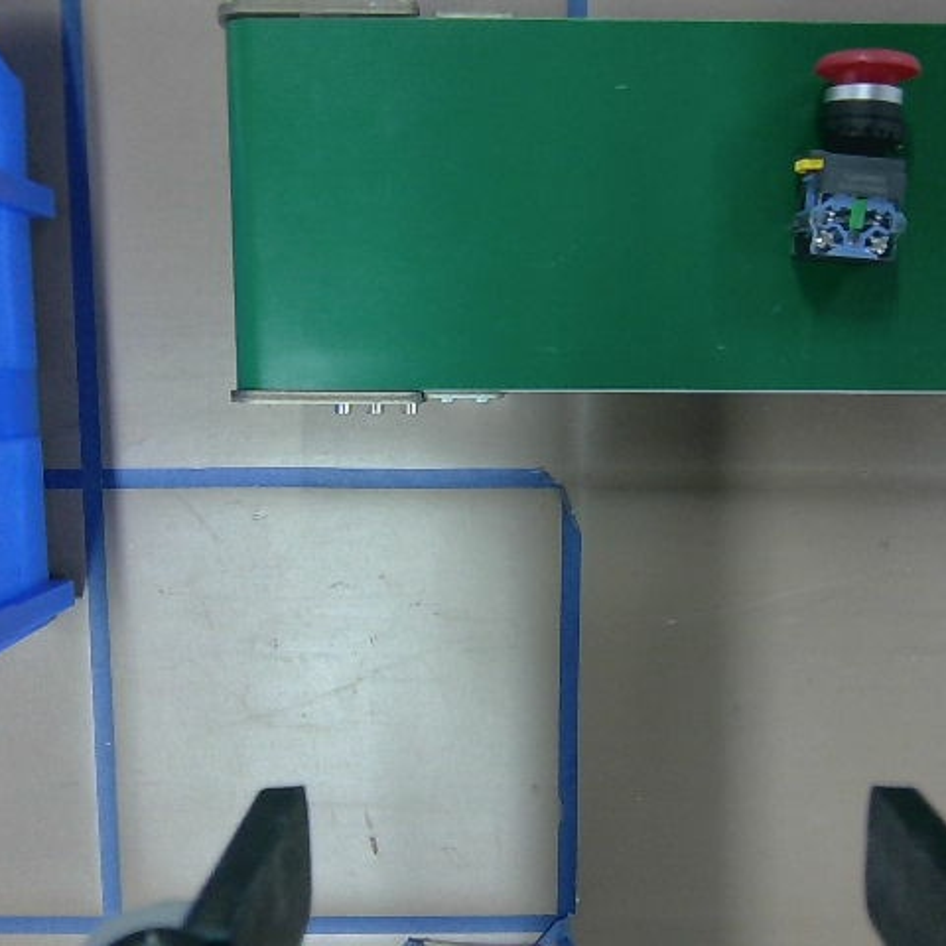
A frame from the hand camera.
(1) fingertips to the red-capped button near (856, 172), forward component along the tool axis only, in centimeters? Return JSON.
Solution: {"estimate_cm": 22.6}
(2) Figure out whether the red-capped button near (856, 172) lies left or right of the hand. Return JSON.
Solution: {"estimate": "right"}
